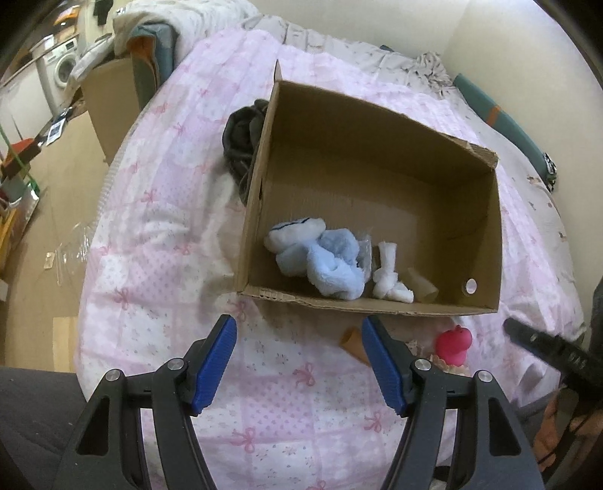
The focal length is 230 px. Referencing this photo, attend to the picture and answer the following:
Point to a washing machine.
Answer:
(62, 70)

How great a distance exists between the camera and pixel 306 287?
22.9cm

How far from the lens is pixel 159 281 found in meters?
0.197

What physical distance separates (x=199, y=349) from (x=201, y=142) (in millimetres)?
319

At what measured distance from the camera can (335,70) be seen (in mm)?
529

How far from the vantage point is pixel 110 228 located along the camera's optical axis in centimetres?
23.0

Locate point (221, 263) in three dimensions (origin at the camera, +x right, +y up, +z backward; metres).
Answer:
(-0.080, -0.007, -0.231)

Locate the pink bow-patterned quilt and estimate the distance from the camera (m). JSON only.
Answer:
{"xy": [170, 245], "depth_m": 0.221}

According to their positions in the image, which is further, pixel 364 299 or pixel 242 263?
pixel 364 299

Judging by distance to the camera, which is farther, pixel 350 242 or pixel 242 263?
pixel 350 242

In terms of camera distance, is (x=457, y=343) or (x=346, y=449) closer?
(x=346, y=449)

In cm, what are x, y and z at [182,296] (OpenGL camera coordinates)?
(-10.9, -3.8, -19.7)

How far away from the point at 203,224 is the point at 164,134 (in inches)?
6.67

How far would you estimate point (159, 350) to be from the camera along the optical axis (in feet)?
0.578

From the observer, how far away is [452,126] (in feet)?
1.936

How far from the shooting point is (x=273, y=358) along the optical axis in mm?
198

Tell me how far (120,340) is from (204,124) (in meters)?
0.337

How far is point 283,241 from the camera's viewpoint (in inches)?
8.35

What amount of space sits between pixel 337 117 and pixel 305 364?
0.243m
